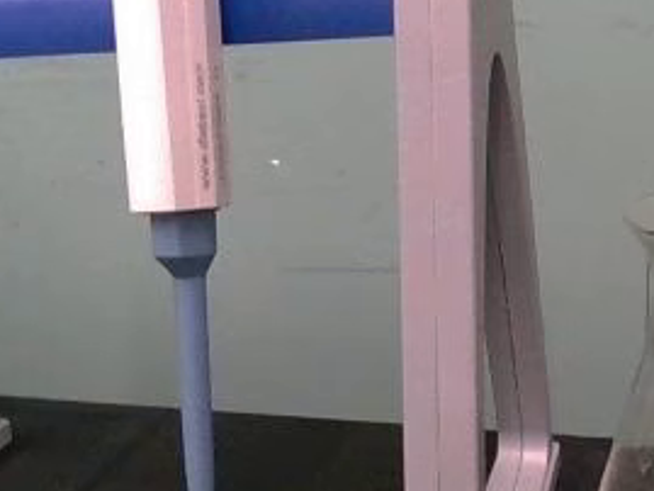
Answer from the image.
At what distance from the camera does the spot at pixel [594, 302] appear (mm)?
674 mm
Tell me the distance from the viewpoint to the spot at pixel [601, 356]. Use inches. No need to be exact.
27 in
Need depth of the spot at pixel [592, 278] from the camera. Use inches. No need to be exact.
26 in
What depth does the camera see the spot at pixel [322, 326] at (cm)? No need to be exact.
78 cm
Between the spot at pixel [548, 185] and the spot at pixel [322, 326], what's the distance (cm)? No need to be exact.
23 cm
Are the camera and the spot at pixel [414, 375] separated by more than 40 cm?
no
